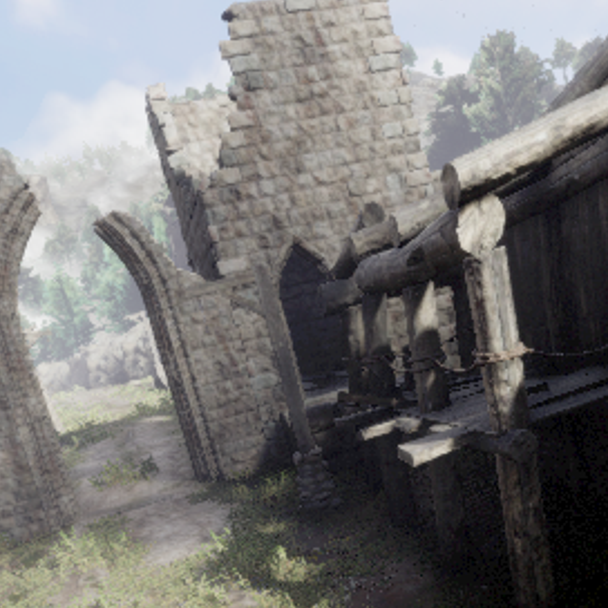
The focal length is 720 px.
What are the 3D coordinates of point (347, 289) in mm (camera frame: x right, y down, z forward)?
(854, -179, 13756)

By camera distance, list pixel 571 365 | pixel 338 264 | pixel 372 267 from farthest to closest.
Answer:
pixel 338 264, pixel 372 267, pixel 571 365

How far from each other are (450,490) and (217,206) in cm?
1115

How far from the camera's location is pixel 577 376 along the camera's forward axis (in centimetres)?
855

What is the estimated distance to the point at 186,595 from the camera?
10.5 metres

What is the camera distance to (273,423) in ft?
59.4

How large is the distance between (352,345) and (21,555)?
28.6 ft

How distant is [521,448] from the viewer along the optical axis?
6890mm

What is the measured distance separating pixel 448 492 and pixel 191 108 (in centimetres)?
1820

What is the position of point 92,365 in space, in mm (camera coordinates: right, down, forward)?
(-18866, 6012, 66325)

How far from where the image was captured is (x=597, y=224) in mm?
8811

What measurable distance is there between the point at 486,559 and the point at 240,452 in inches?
370

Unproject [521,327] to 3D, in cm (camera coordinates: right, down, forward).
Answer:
(345, 41, 1121)

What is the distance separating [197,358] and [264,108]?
640 cm

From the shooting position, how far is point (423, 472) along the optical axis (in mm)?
14462

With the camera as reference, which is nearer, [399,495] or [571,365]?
[571,365]

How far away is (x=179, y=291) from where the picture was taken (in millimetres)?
18167

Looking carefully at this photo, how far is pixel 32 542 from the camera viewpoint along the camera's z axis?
15725 mm

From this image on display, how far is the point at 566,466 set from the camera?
10253mm

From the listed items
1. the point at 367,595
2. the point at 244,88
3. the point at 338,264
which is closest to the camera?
the point at 367,595

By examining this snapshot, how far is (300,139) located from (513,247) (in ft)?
30.5

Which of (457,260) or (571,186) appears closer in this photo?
(457,260)

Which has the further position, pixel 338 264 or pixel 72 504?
pixel 72 504
